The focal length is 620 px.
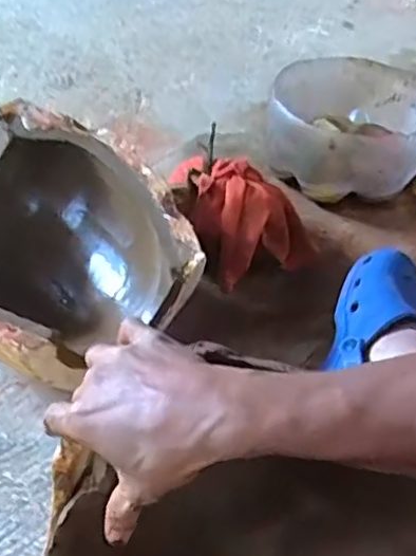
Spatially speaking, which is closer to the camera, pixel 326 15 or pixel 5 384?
pixel 5 384

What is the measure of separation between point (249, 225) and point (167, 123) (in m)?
0.422

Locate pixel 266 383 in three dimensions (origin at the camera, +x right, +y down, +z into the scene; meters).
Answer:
(0.035, 0.064, 0.376)

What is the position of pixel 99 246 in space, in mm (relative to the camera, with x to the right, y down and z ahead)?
(-129, -37, 735)

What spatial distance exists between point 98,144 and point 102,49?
0.614 m

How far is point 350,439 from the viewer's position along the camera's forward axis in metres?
0.355

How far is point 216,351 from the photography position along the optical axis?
0.457 metres

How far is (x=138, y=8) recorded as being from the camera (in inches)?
55.33

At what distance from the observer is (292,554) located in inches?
19.68

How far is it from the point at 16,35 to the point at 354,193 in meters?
0.803

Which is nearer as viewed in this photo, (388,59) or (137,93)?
(137,93)

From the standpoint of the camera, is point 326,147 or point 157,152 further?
point 157,152

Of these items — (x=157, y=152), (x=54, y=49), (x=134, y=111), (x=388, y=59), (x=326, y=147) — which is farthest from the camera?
(x=388, y=59)

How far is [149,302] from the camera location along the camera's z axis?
0.650m

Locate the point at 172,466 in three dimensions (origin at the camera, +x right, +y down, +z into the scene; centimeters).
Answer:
(-2.1, 11.3, 36.8)

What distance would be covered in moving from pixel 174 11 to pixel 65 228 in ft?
2.830

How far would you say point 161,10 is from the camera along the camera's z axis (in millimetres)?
1418

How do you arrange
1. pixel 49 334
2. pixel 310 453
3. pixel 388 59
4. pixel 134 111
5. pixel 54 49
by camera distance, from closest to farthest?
pixel 310 453, pixel 49 334, pixel 134 111, pixel 54 49, pixel 388 59

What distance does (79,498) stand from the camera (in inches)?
17.69

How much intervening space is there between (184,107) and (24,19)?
1.552 ft

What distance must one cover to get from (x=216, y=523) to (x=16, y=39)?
3.566 feet

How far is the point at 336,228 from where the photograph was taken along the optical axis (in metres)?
0.884

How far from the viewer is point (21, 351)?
1.747ft
